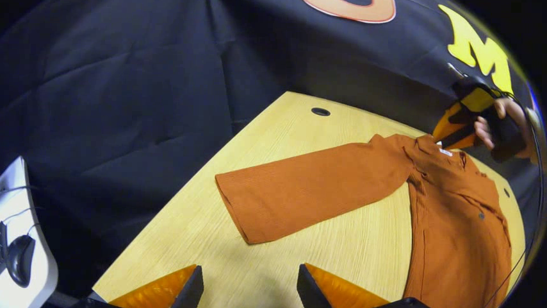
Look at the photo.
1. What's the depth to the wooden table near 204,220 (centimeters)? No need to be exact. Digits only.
22
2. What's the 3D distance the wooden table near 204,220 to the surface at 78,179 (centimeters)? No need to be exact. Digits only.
61
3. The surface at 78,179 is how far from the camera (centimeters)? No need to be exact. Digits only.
45
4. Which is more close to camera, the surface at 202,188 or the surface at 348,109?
surface at 202,188
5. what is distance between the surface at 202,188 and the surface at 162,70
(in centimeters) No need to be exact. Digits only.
46
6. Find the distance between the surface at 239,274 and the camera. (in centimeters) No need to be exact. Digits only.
17
